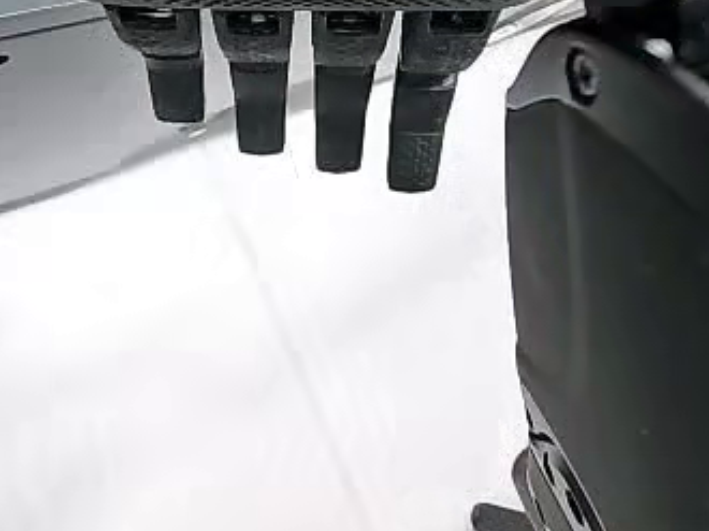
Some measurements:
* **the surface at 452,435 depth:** 74 cm
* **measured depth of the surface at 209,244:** 60 cm
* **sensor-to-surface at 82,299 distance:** 55 cm
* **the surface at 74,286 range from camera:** 54 cm
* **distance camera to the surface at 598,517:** 9 cm
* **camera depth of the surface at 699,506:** 8 cm
